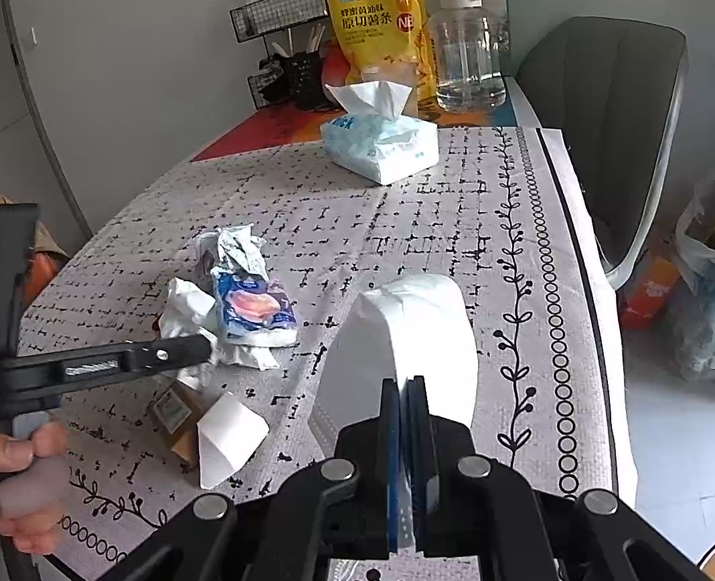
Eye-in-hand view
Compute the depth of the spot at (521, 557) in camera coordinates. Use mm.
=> About 50 mm.
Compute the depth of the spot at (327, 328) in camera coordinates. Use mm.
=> About 296 mm.
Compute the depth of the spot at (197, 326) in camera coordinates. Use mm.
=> About 279 mm.
